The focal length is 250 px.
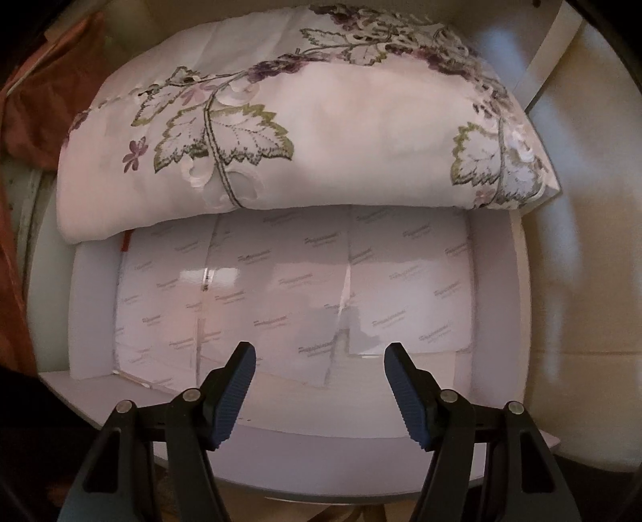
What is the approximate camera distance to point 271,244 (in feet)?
0.77

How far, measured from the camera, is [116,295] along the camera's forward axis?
0.770ft

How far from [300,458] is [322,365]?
0.10 meters

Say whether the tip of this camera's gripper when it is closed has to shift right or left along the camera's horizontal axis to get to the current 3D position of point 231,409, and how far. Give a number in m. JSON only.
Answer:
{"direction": "left", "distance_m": 0.032}

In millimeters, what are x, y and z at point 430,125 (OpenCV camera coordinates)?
(63, -88, 110)

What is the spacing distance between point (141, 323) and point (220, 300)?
110 millimetres

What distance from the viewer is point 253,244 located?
237 mm

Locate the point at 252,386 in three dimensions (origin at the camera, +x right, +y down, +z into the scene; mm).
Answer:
(-64, 102, 216)

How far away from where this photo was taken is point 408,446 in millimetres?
197

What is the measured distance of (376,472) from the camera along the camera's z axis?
189mm

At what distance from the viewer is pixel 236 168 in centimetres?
12.4

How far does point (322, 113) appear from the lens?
0.11 meters

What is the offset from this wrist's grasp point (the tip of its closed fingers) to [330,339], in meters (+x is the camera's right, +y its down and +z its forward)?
(0.009, 0.018, 0.094)

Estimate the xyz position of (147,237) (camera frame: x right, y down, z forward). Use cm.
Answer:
(-21.0, -5.2, 24.7)

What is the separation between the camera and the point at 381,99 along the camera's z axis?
111 millimetres

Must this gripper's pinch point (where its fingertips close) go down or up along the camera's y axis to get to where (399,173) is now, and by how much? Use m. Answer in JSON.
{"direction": "up", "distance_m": 0.095}

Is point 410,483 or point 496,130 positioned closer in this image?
point 496,130

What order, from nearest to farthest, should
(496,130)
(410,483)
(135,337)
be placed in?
(496,130) < (410,483) < (135,337)

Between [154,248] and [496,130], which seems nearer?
[496,130]

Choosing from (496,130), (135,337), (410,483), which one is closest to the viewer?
(496,130)

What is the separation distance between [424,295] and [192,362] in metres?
0.24

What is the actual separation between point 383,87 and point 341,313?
18.7 centimetres

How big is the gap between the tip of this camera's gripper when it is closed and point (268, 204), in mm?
90

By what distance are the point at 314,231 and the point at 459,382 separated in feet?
0.71

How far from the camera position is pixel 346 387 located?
0.22 meters

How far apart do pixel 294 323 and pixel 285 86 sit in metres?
0.19

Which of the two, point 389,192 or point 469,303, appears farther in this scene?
point 469,303
